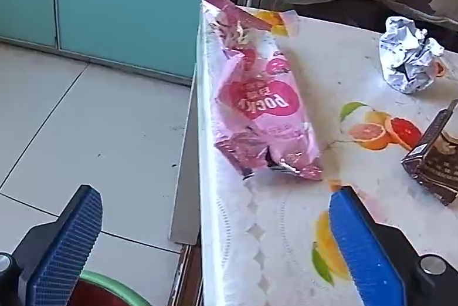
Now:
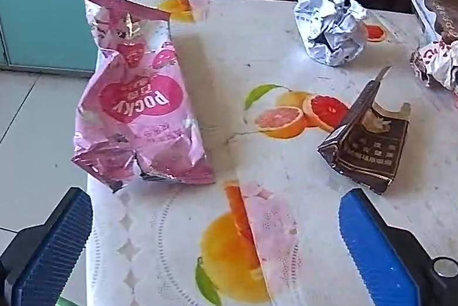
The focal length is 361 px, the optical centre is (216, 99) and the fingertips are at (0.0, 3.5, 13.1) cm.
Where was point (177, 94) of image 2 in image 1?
[294, 99]
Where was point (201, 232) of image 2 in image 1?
[315, 221]
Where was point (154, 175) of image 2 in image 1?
[283, 167]
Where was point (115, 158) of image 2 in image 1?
[250, 148]
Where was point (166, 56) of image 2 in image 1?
[280, 64]
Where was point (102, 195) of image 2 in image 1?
[230, 181]
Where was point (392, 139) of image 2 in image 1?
[457, 161]
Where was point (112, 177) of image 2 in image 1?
[246, 164]
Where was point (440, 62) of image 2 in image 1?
out of view
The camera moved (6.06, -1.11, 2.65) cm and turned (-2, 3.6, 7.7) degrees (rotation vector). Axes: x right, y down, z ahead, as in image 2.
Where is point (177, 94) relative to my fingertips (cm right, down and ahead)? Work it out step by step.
Same point in image 1: (294, 99)
Lens distortion: small
Corrected for the turn = (294, 99) rotated by (2, -3.6, -7.7) degrees = (269, 78)
Shift in x = 269 − 177 = 92 px
Pixels from centre = 269 − 216 = 53 px
Depth = (focal length × move right − pixels from centre × move ahead) ÷ shift = (361 × 6.06 − 53 × 2.65) ÷ 92 = (2187.66 − 140.45) ÷ 92 = 2047.21 ÷ 92 = 22.3 cm
Right of the camera = (x − centre x) × depth ÷ focal length = (177 − 216) × 22.3 ÷ 361 = -2.4 cm
Down from the camera = (y − centre y) × depth ÷ focal length = (94 − 99) × 22.3 ÷ 361 = -0.3 cm
Offset = (right, down, depth) − fingertips = (-2.4, -0.3, 22.3) − (0.0, 3.5, 13.1) = (-2.4, -3.8, 9.2) cm
Between the fingers? no
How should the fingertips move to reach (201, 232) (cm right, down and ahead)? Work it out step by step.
Same point in image 1: (315, 221)
Lens distortion: too large to triangulate
Estimated depth ≈ 17.4 cm
Right of the camera ≈ -0.8 cm
Down from the camera ≈ 6.7 cm
Offset = (right, down, depth) − fingertips = (-0.8, 6.7, 17.4) − (0.0, 3.5, 13.1) = (-0.8, 3.2, 4.3) cm
Between the fingers? no
